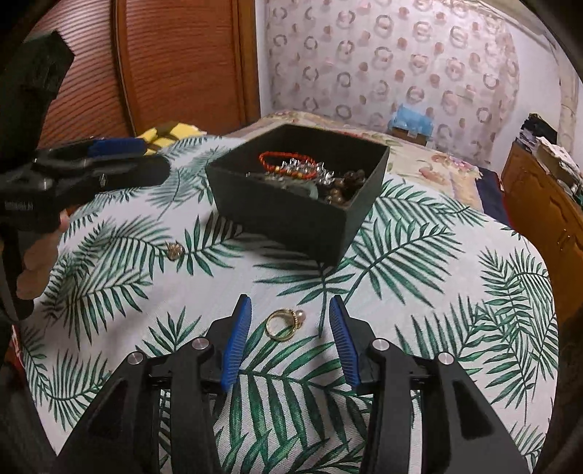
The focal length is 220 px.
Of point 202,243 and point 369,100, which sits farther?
point 369,100

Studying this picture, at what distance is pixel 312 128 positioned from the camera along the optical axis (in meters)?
0.23

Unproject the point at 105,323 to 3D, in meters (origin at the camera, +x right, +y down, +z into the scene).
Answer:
(-0.155, 0.065, 0.133)

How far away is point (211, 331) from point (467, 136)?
2167mm

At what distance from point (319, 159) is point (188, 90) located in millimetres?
990

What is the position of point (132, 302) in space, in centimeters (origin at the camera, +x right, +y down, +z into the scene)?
(-13.1, 4.7, 14.8)

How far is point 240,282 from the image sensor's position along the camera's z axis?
0.534ft

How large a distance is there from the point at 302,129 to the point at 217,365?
0.799 feet

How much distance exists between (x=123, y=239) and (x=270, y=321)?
19.2 centimetres

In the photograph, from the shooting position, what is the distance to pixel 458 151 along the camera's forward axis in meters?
1.41

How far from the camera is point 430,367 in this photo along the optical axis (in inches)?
2.58

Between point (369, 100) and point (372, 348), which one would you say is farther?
point (369, 100)

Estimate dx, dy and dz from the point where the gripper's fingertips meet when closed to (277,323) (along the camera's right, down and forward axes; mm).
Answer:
(-9, 14, 11)

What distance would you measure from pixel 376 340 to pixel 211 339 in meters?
0.07

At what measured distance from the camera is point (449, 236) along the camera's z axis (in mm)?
187

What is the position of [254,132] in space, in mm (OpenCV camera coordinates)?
(-182, -575, 1032)

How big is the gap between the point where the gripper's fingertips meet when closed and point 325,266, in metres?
0.05

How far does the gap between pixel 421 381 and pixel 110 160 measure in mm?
168

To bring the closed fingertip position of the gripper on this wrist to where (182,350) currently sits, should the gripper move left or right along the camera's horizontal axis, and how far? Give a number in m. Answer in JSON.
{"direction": "left", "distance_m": 0.042}

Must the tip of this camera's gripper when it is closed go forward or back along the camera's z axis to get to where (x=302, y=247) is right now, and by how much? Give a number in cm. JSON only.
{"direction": "forward", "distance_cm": 4.3}

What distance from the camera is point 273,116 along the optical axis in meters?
1.24

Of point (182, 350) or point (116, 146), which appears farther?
point (116, 146)

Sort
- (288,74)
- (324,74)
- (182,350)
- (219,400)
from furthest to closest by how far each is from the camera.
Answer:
1. (288,74)
2. (324,74)
3. (219,400)
4. (182,350)

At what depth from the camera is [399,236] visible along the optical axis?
0.19 metres

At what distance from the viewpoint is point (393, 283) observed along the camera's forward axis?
0.15 metres

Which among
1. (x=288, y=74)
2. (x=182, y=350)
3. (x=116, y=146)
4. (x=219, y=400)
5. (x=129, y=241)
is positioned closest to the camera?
(x=182, y=350)

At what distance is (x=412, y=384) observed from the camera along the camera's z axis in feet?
0.21
